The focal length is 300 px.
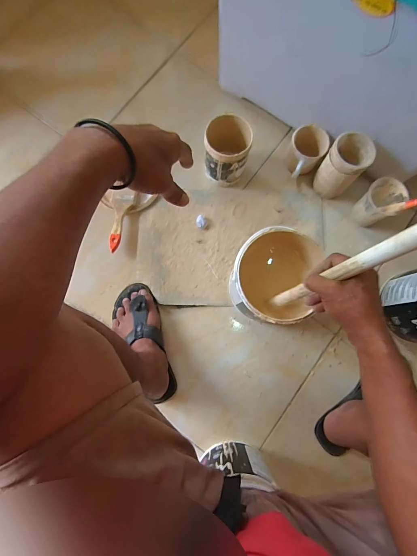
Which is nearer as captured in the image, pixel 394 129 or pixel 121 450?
pixel 121 450

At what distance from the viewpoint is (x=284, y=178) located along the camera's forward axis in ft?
2.637

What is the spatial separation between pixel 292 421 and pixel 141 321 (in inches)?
16.53

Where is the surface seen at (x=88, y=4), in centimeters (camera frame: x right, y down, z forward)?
(-34.8, -79.1, 86.7)

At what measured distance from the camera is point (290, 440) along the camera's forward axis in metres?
0.695

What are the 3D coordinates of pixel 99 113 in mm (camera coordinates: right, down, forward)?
(-316, -478, 872)

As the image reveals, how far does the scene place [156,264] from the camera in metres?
0.733

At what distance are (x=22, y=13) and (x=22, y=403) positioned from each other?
108.9 centimetres

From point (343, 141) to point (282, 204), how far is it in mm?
194

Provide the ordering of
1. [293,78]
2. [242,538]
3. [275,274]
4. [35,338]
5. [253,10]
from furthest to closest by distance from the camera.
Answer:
[293,78] → [253,10] → [275,274] → [242,538] → [35,338]

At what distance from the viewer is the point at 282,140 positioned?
803mm

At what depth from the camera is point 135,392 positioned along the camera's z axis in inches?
14.10

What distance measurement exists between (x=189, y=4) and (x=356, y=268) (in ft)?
3.074

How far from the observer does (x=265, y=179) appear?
80.3 cm

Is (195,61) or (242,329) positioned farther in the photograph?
(195,61)

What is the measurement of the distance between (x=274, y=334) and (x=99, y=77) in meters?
0.870

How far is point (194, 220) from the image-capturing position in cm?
77.1

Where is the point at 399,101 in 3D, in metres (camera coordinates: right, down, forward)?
(0.403, -0.372, 0.632)

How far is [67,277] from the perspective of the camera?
0.241 metres

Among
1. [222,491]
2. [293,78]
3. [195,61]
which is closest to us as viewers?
[222,491]

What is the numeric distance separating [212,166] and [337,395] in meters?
0.613

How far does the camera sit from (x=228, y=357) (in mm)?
722

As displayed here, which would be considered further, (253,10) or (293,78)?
(293,78)
